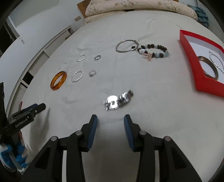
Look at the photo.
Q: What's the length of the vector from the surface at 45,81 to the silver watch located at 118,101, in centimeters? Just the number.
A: 37.4
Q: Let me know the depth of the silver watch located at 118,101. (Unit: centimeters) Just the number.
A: 13.8
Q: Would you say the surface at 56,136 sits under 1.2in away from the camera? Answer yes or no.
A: no
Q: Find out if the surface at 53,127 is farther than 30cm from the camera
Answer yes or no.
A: no
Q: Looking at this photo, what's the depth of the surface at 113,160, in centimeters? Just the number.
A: 9.3
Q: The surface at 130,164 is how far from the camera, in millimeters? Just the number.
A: 83
